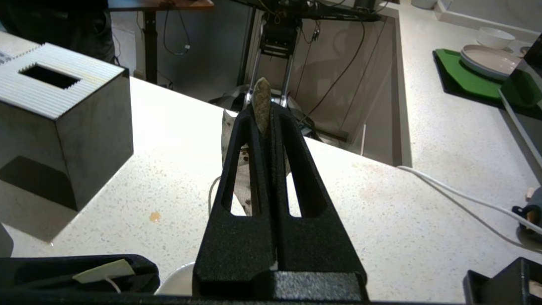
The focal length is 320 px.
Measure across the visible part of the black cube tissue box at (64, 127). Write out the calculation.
Actual size ≈ 20.9 cm
Edge pixels: (27, 51), (97, 193)
Apparent size = √((97 - 27)² + (193 - 51)²) = 158 px
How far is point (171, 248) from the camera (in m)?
0.40
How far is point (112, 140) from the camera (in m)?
0.45
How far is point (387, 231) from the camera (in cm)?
45.8
